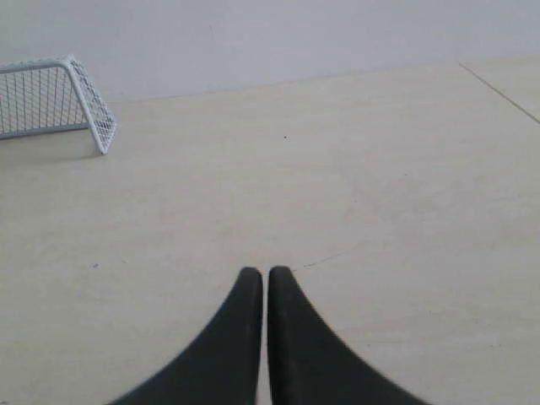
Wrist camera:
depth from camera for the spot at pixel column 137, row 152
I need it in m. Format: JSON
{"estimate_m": 0.552}
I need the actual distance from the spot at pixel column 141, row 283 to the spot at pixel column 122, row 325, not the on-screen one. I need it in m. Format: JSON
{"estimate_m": 0.042}
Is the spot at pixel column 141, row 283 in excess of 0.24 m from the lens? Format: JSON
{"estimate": true}
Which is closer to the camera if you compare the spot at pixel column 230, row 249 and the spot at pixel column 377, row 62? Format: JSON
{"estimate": "spot at pixel column 230, row 249"}
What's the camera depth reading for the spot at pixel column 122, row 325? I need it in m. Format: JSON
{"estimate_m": 0.326}
